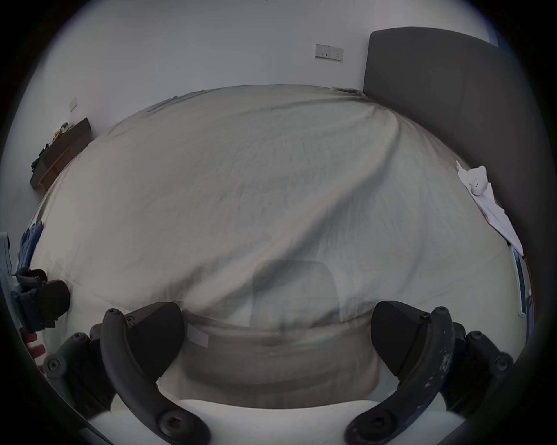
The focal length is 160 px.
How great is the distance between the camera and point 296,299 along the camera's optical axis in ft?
0.302

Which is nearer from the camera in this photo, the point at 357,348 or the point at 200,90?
the point at 357,348

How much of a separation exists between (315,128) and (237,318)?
0.281 meters

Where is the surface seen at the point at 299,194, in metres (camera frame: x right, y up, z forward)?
(0.018, 0.024, 0.141)

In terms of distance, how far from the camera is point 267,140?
20.9cm

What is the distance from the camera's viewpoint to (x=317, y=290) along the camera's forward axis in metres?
0.095

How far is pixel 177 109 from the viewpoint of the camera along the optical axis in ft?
1.434

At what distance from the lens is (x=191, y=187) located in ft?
0.490

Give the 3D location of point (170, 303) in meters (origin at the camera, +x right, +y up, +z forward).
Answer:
(-0.060, -0.044, 0.071)

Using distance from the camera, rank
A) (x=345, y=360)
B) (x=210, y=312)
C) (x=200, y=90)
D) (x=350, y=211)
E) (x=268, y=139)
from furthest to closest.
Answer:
(x=200, y=90) → (x=268, y=139) → (x=350, y=211) → (x=210, y=312) → (x=345, y=360)

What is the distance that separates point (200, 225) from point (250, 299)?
0.069 m

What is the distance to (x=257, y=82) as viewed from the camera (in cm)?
76.3

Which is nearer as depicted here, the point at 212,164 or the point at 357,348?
the point at 357,348

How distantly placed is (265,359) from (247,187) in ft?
0.437

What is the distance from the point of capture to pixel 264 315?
8.6cm

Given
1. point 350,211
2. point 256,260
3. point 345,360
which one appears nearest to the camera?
point 345,360

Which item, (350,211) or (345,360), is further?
(350,211)

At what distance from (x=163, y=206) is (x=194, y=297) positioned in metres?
0.098

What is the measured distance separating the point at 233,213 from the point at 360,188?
0.123 m

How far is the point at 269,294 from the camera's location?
93 mm

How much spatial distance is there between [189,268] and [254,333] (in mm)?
59

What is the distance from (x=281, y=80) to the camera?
2.511 ft

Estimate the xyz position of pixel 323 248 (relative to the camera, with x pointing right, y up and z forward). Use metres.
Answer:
(0.031, -0.018, 0.111)
